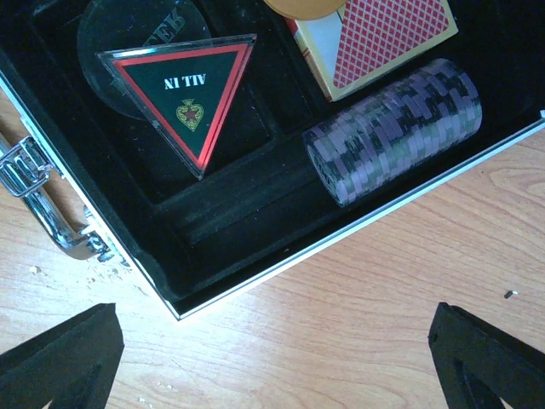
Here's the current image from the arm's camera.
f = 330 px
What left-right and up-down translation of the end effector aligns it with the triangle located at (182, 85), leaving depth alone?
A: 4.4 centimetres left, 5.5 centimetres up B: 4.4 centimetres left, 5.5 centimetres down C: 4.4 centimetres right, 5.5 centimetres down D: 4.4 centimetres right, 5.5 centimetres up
A
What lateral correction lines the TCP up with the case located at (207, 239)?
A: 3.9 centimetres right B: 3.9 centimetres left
B
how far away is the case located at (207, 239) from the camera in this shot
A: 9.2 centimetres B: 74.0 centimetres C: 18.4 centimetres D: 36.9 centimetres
C
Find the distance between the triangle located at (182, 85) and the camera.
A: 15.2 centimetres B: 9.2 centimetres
A
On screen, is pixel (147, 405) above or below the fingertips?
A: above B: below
B
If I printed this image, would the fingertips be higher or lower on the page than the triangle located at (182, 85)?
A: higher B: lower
B
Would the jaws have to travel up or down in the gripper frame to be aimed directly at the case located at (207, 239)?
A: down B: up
A
